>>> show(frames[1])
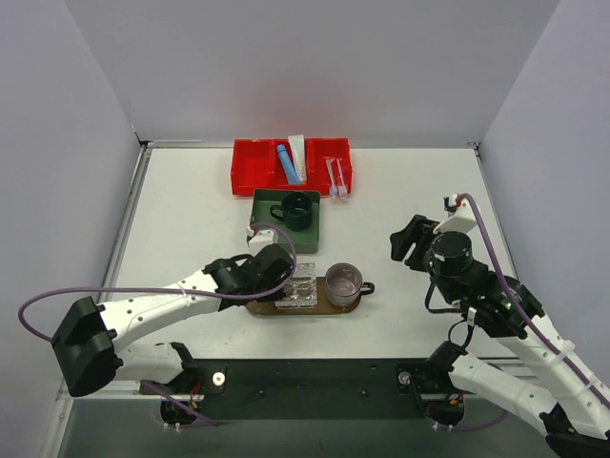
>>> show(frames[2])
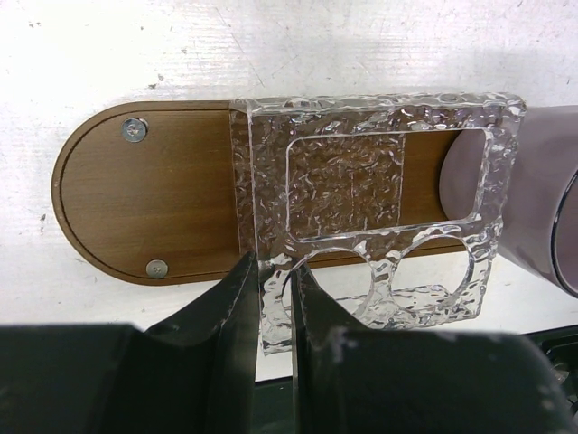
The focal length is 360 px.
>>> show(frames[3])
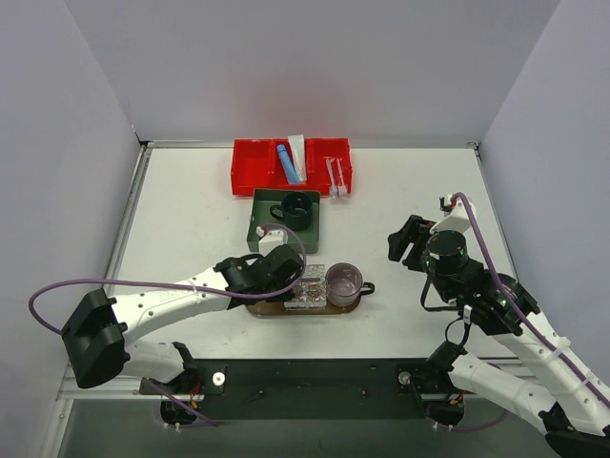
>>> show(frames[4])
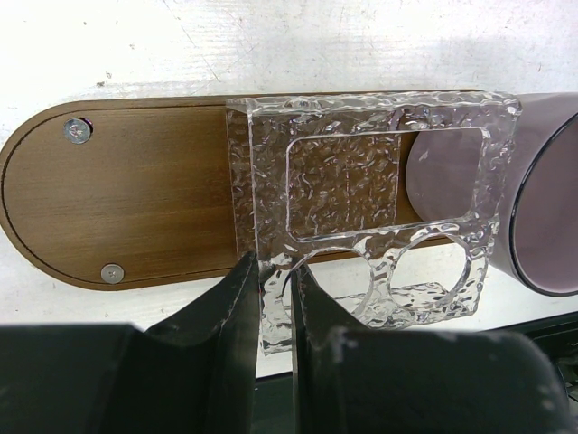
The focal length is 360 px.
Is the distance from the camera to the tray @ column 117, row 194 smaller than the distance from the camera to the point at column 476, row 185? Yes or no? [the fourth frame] no
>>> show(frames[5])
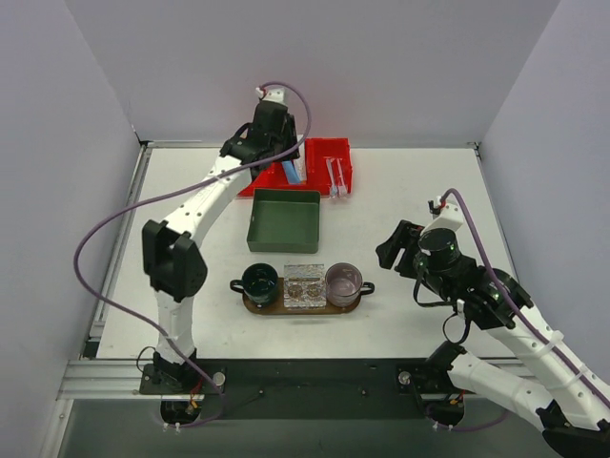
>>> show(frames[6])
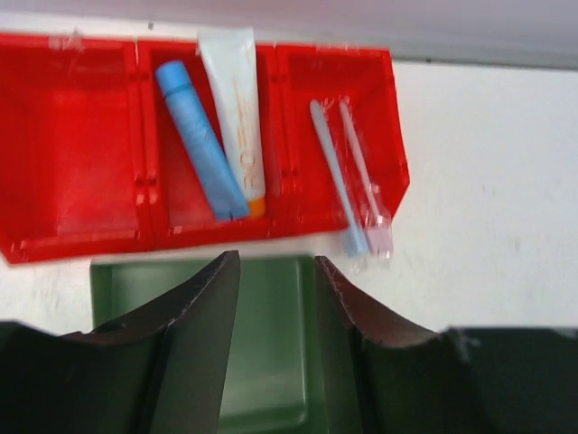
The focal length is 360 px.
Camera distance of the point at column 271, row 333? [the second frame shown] 140 millimetres
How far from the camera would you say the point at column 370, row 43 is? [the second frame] 215 millimetres
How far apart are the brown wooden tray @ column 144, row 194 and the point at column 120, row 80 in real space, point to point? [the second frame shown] 64 millimetres
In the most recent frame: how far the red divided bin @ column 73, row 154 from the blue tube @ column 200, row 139 130 millimetres
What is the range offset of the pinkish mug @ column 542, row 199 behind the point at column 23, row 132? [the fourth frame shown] 44 millimetres
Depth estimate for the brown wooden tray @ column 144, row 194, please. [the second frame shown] 186 millimetres
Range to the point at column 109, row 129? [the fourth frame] 170 millimetres
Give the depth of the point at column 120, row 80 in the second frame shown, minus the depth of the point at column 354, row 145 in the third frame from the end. 33 millimetres
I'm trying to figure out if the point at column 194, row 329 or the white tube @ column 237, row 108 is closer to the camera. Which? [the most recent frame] the point at column 194, row 329
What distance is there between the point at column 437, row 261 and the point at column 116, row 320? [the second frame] 238 millimetres
